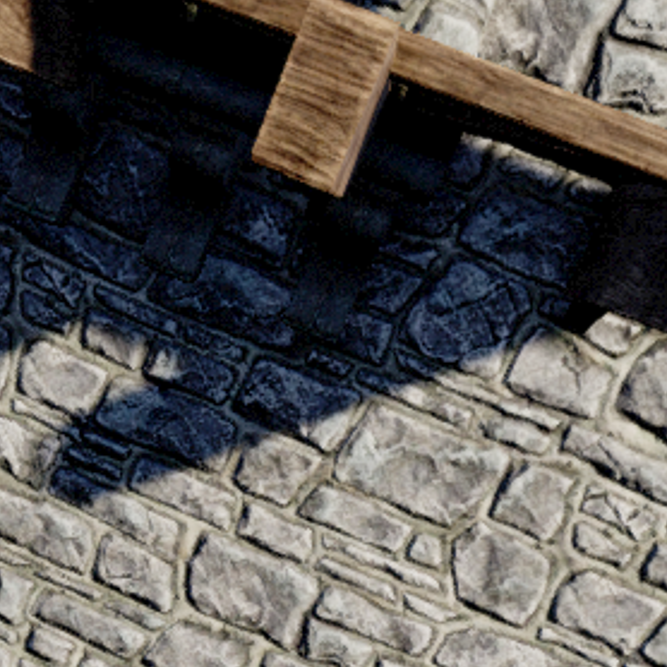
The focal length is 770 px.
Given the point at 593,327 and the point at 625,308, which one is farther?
the point at 593,327

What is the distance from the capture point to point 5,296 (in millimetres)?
4543

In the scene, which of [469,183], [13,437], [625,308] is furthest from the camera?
[13,437]

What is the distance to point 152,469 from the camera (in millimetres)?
4650

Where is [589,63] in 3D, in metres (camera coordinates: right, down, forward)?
(1.20, -1.29, 4.28)

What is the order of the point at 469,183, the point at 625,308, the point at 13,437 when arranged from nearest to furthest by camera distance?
the point at 625,308, the point at 469,183, the point at 13,437

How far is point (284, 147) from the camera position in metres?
2.62

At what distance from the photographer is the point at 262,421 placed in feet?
15.0

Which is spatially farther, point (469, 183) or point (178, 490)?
point (178, 490)

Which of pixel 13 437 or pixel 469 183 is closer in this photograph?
pixel 469 183

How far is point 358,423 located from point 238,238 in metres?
1.27

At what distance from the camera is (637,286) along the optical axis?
3402mm

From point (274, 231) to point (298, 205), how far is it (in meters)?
0.19

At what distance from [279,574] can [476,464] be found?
4.50 feet

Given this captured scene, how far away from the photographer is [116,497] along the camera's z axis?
184 inches

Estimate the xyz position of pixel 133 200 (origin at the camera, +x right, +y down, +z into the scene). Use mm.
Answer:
(-1182, -757, 4439)

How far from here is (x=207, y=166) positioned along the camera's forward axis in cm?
401

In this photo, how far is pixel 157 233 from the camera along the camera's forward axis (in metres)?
4.26

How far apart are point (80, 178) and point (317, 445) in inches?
81.8

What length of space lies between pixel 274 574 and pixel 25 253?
2.52 meters

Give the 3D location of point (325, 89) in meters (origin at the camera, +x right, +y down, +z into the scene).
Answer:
(-0.05, -0.76, 2.59)

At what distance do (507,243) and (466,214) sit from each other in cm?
27

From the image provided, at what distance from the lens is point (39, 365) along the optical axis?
4589 mm
